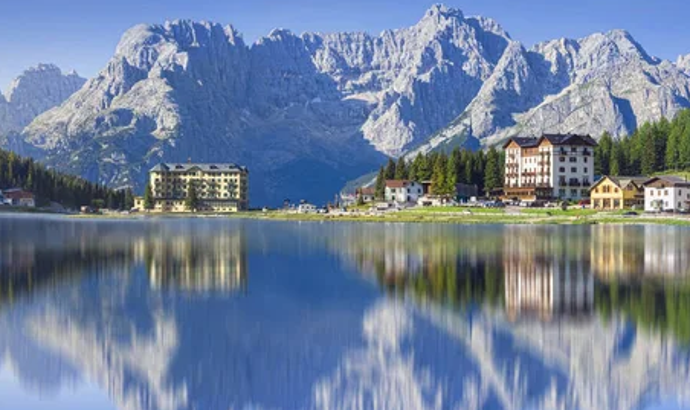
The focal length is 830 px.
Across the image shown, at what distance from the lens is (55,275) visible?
4973 cm

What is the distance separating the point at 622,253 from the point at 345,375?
4504cm

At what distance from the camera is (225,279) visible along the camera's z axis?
159 ft

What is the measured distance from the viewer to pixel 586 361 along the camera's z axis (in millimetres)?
25891

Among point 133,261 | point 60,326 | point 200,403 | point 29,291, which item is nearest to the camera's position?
point 200,403

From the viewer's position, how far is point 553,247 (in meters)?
72.7

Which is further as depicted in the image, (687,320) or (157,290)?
(157,290)

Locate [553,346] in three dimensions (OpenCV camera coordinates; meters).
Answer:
(7.04, 4.80, 28.16)

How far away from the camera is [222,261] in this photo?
61.2m

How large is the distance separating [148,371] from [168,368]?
0.66 metres

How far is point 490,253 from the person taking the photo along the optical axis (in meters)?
65.6

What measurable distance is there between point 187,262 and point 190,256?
237 inches

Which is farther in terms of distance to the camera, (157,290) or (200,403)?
(157,290)

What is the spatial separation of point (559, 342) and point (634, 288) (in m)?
15.0

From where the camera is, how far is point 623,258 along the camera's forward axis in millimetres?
60219

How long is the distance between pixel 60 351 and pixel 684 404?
1921 cm

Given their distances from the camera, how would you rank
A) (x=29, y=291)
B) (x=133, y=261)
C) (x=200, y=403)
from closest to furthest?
(x=200, y=403)
(x=29, y=291)
(x=133, y=261)

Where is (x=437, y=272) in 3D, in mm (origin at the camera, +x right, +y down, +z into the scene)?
(5784, 4207, 52189)

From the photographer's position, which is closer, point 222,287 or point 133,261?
point 222,287

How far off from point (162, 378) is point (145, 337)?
5832mm

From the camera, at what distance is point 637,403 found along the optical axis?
71.9ft

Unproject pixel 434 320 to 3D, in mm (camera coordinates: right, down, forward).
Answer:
(3587, 4659, 33502)

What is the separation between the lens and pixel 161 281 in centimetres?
4724
